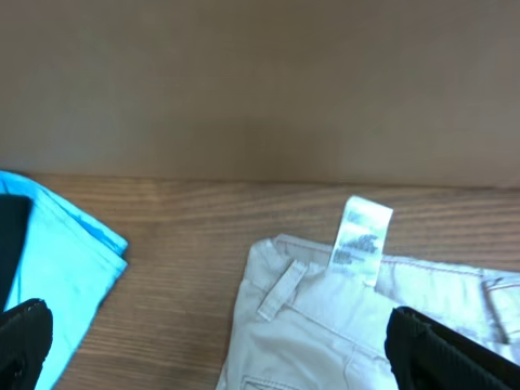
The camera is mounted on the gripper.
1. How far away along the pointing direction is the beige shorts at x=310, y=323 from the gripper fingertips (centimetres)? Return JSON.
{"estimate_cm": 11.1}
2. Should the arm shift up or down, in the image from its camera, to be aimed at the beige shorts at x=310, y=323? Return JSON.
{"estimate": "down"}
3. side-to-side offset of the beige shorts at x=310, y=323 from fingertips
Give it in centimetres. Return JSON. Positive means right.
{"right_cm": 6.3}
